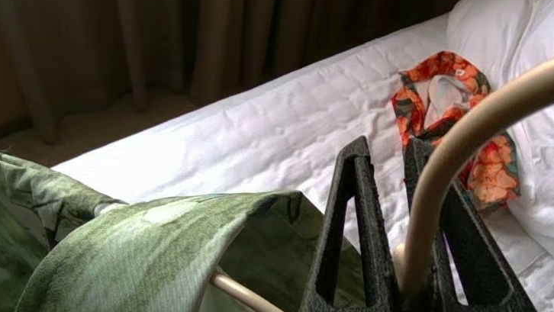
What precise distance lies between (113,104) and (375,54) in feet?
3.775

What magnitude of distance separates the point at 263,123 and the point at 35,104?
102.9 cm

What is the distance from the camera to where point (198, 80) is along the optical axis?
6.209 feet

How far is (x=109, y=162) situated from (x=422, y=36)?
883mm

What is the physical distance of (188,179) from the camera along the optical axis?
97.8cm

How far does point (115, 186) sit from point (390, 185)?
0.538 m

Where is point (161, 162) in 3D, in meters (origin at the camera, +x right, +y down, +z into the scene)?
(-0.219, 0.013, 0.997)

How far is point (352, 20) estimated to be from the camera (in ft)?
7.029

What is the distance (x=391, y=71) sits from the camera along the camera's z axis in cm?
123.9

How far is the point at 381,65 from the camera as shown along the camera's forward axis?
125.4 centimetres

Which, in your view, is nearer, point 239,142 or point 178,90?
point 239,142

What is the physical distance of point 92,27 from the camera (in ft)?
5.931

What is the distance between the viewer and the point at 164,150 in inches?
39.95

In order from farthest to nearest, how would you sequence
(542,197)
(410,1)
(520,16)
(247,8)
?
(410,1)
(247,8)
(520,16)
(542,197)

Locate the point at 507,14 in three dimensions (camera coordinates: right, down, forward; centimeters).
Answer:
(56.4, -35.0, 113.9)

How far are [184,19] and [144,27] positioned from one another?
0.468 ft

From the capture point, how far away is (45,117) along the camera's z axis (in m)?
1.806

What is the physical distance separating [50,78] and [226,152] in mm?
1091

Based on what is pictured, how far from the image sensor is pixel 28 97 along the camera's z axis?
1754 millimetres

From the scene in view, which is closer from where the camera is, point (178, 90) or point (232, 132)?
point (232, 132)

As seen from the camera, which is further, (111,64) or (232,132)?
(111,64)

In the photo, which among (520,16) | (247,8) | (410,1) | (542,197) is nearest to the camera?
(542,197)

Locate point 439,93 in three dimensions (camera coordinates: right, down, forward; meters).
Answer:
(0.383, -0.148, 1.115)
